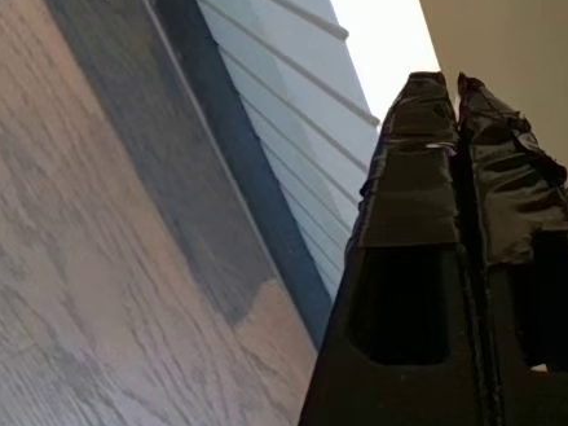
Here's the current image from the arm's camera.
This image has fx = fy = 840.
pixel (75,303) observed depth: 64 centimetres
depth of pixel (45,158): 59 centimetres
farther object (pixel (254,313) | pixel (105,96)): pixel (254,313)
